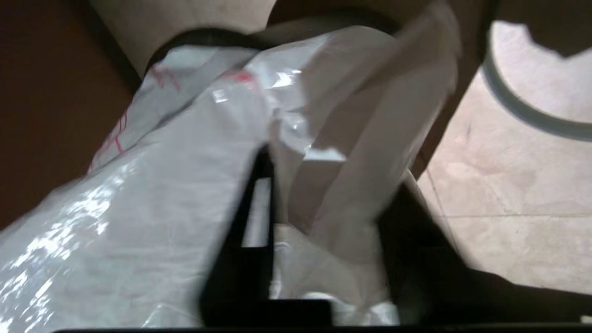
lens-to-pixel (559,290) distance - 461 mm
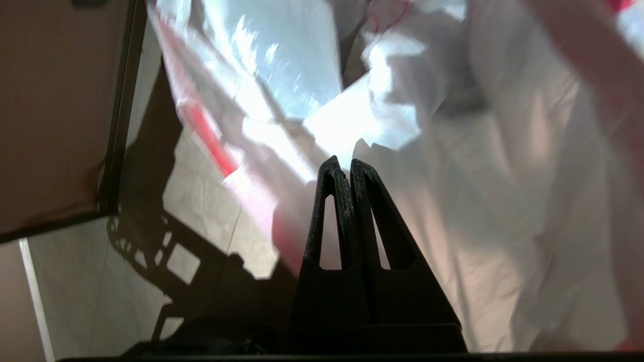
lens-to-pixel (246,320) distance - 576 mm
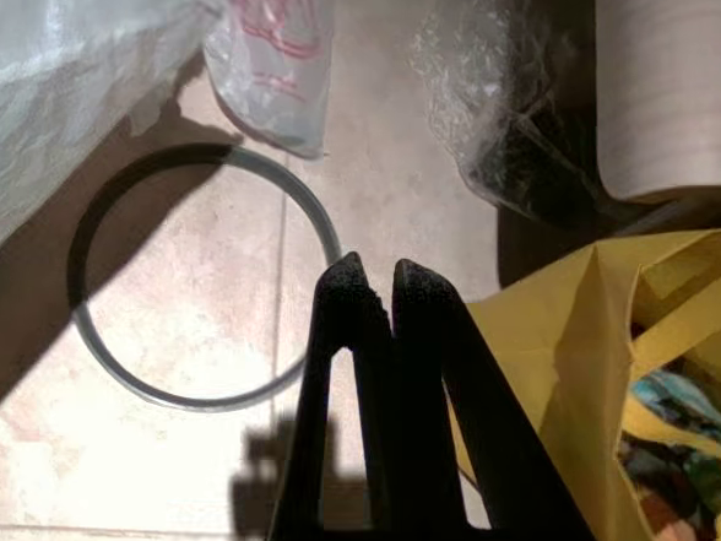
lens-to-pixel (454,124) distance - 795 mm
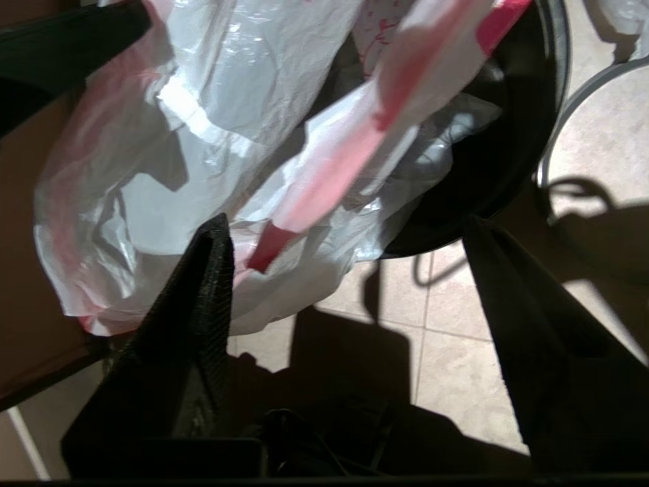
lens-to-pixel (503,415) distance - 580 mm
